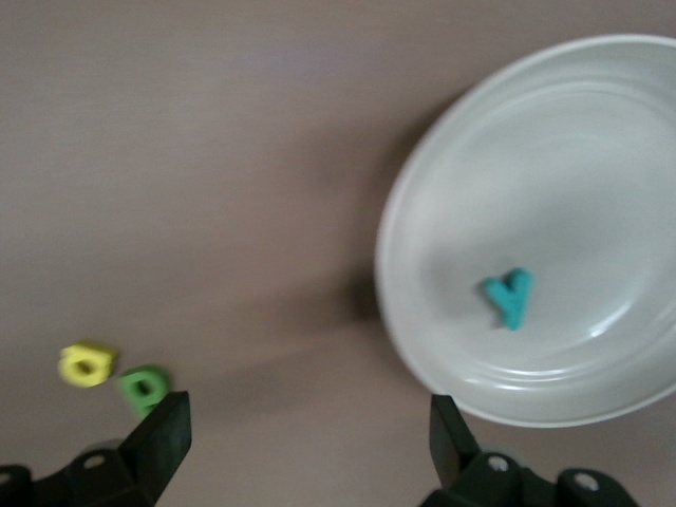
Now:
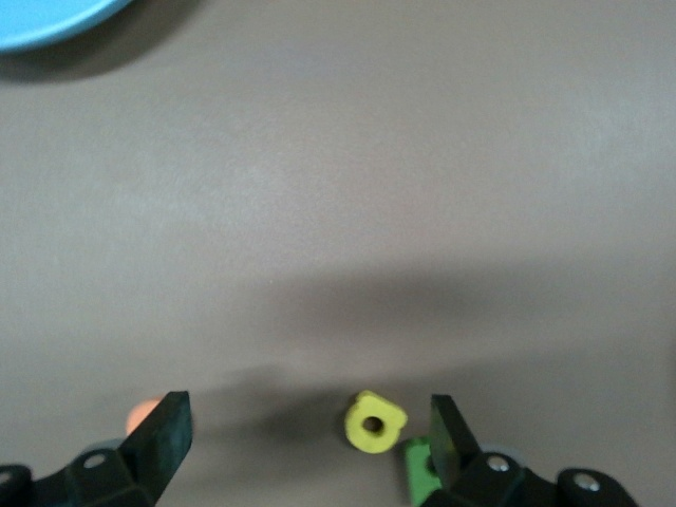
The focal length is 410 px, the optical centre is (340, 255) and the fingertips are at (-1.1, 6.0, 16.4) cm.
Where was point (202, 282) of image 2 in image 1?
out of view
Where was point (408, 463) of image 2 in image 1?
[117, 390]
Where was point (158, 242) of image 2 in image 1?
out of view
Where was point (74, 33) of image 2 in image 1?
out of view
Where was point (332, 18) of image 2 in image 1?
out of view
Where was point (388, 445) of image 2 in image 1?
[100, 380]
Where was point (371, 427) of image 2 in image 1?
[83, 368]
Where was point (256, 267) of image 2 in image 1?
out of view
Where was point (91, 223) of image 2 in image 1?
out of view
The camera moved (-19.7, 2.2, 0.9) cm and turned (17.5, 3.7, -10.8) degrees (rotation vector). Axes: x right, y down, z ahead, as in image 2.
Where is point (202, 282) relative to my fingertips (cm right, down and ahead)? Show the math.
Match in image 1: out of view, so can't triangulate
Estimated depth ≈ 19.2 cm
Right of the camera = (x − centre x) × depth ÷ focal length = (202 − 340) × 19.2 ÷ 410 = -6.5 cm
Down from the camera = (y − centre y) × depth ÷ focal length = (282 − 255) × 19.2 ÷ 410 = 1.3 cm
Offset = (right, down, depth) − fingertips = (-6.5, 1.3, 19.2) − (-1.1, 6.0, 16.4) = (-5.4, -4.7, 2.8) cm
Between the fingers? no
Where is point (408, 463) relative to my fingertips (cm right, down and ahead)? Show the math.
Match in image 1: (117, 390)
Lens distortion: small
Without the rotation = (117, 390) rotated by (-17.5, -3.7, 10.8) degrees = (4, 499)
Shift in x = 4 − 408 = -404 px
Pixels from centre = 4 − 340 = -336 px
Depth = (focal length × move right − pixels from centre × move ahead) ÷ shift = (410 × (-19.7) − (-336) × 0.9) ÷ (-404) = (-8077 − (-302.4)) ÷ (-404) = -7774.6 ÷ (-404) = 19.2 cm
Right of the camera = (x − centre x) × depth ÷ focal length = (408 − 340) × 19.2 ÷ 410 = 3.2 cm
Down from the camera = (y − centre y) × depth ÷ focal length = (463 − 255) × 19.2 ÷ 410 = 9.7 cm
Offset = (right, down, depth) − fingertips = (3.2, 9.7, 19.2) − (-1.1, 6.0, 16.4) = (4.3, 3.7, 2.8) cm
Between the fingers? no
